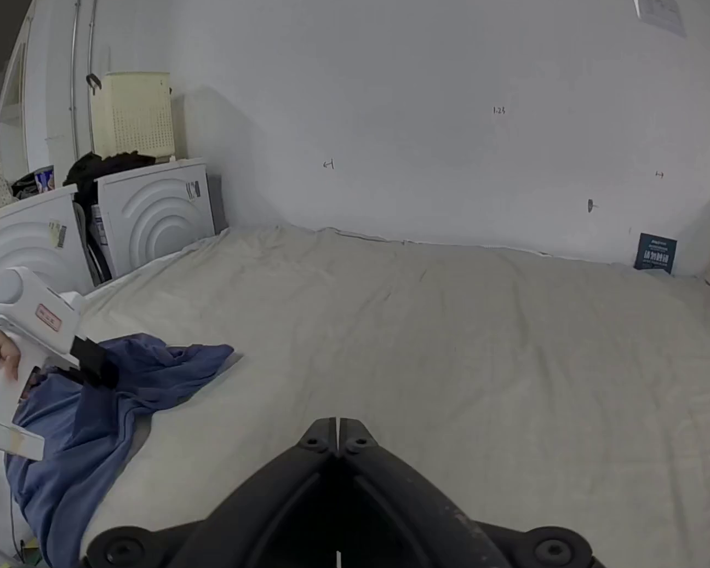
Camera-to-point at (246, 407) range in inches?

The z-distance from the camera to the point at (246, 407) is 14.3 inches.

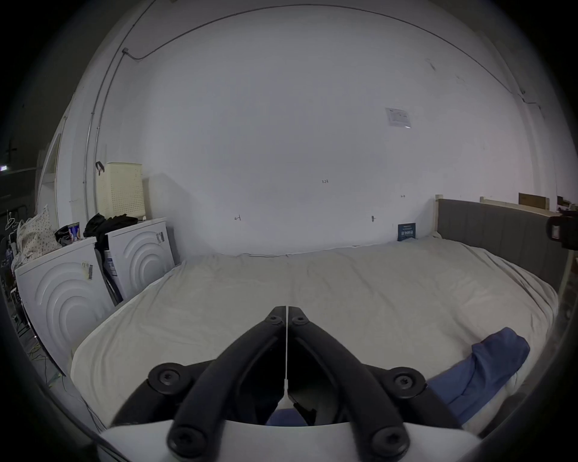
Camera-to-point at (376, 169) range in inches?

The z-distance from the camera to the point at (376, 169) is 42.6 inches.

